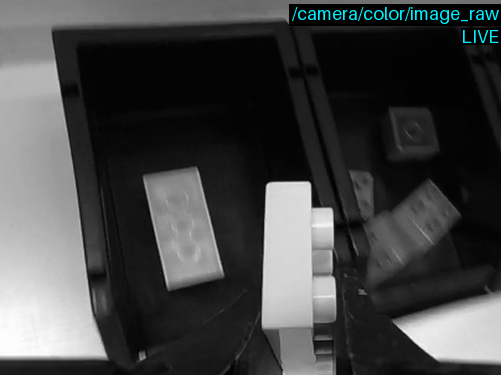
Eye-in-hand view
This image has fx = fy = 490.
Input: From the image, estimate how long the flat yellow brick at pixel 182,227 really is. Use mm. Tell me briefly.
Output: close to 67 millimetres
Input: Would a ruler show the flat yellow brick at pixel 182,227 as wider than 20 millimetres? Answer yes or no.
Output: Yes.
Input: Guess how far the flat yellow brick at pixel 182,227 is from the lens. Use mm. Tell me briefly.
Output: Somewhere near 271 millimetres.
